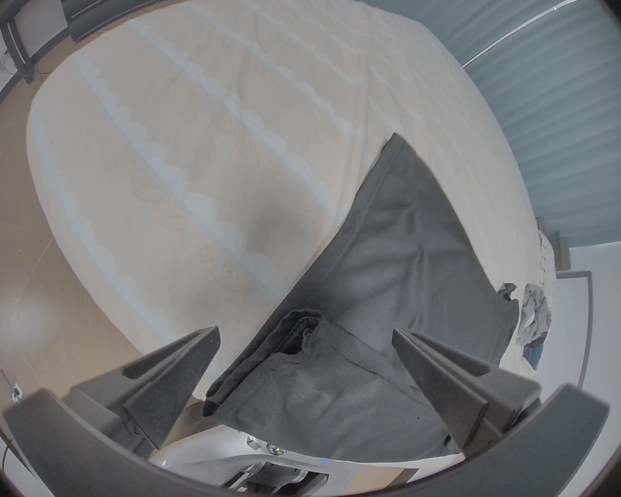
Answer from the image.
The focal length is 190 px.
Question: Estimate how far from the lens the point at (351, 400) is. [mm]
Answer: 139

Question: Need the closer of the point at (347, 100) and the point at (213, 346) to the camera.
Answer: point at (213, 346)

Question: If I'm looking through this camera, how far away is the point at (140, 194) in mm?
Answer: 97

